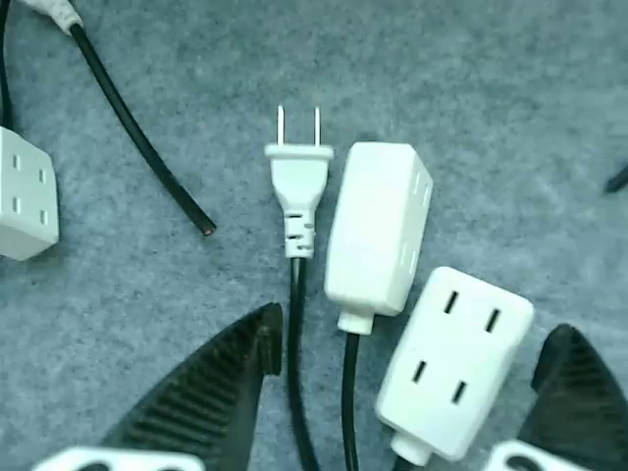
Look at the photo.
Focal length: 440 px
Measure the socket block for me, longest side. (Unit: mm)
58 mm
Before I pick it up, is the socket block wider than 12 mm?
yes
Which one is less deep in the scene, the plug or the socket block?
the socket block
